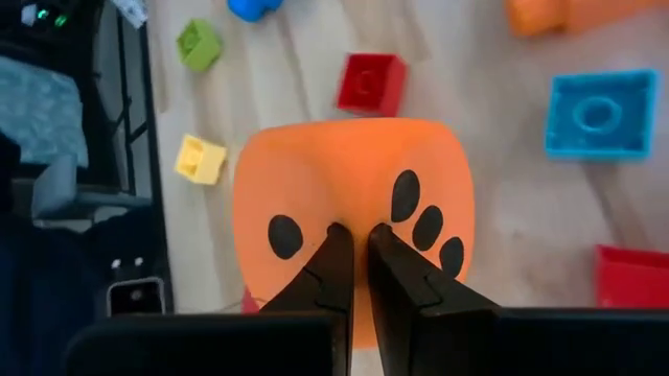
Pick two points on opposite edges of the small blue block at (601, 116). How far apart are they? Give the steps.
Actual size ≈ 3.3 cm
Edges: (599, 160), (603, 73)
Size in the image = √((603 − 599)² + (160 − 73)²) = 87 px
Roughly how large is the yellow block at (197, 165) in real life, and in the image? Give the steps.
Actual size ≈ 3.4 cm
Edges: (192, 181), (206, 141)
Size in the image = √((206 − 192)² + (181 − 141)²) = 42 px
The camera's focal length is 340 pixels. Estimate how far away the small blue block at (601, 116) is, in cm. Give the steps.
Distance from the camera = focal length × actual size ÷ size in the image = 340 × 3.3 ÷ 87 = 12.9 cm
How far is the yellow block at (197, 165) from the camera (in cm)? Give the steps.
Distance from the camera = focal length × actual size ÷ size in the image = 340 × 3.4 ÷ 42 = 27.5 cm
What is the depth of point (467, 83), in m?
0.178
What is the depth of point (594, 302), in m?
0.140
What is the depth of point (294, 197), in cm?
11.8
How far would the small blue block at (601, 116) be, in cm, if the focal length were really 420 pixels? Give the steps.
Distance from the camera = focal length × actual size ÷ size in the image = 420 × 3.3 ÷ 87 = 15.9 cm
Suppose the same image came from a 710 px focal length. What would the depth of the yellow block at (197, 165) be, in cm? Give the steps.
Distance from the camera = focal length × actual size ÷ size in the image = 710 × 3.4 ÷ 42 = 57.5 cm
